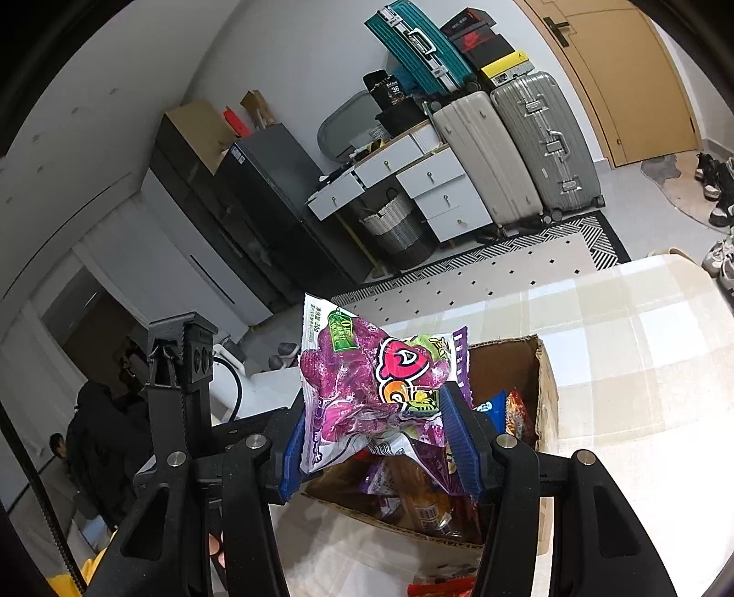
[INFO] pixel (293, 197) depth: 194 centimetres
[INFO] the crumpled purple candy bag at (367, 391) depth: 11 centimetres
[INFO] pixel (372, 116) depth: 158 centimetres
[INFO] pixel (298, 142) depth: 201 centimetres
